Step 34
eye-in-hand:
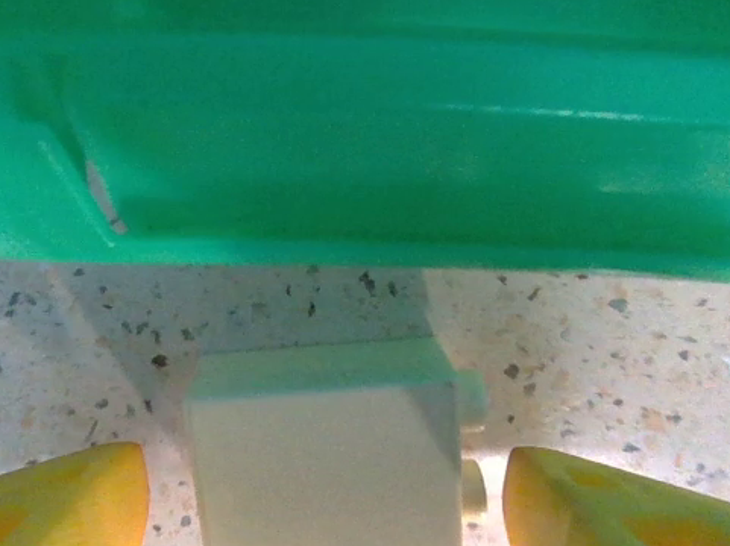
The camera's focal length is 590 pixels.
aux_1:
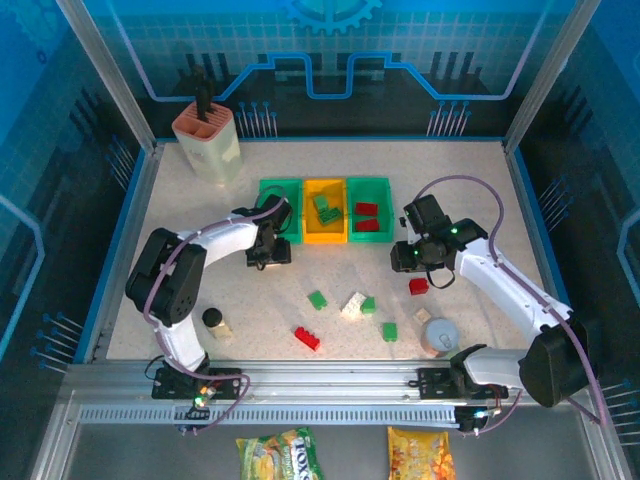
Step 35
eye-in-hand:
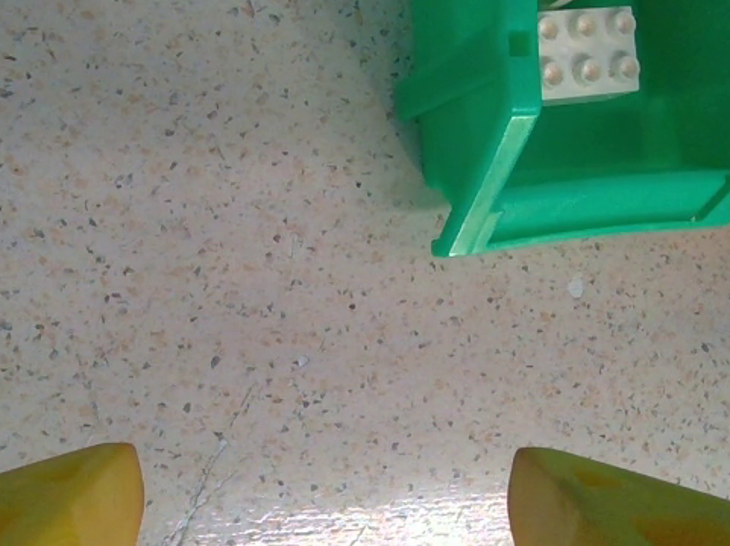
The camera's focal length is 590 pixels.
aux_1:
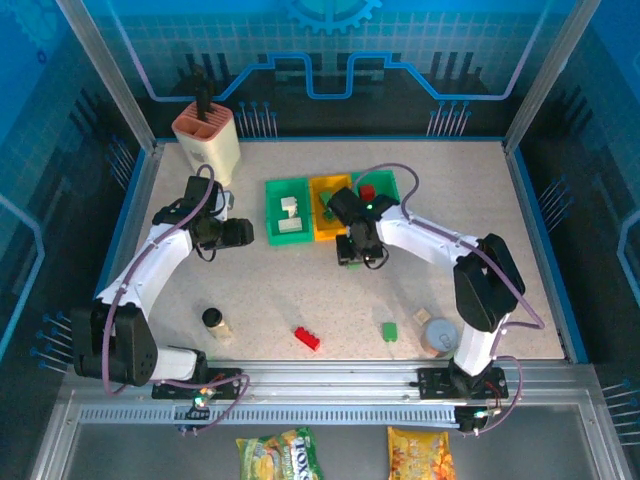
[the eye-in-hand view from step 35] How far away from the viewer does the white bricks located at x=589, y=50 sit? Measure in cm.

21.5

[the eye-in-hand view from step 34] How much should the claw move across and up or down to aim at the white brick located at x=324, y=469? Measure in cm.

right: 0.0, then up: 1.1

